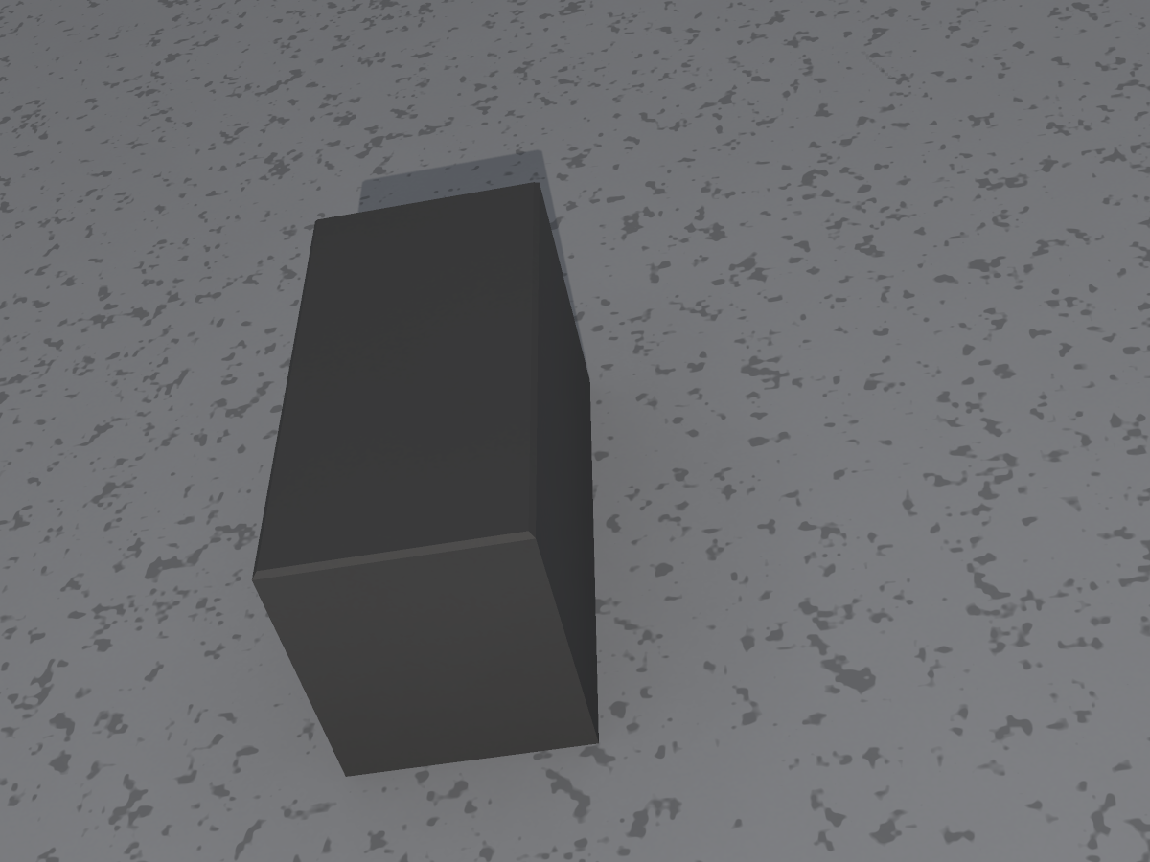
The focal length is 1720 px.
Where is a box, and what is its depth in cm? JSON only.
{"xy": [436, 488], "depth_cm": 23.5}
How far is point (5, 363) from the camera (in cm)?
35.9
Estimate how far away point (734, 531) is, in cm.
28.3
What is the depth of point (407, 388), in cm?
25.3
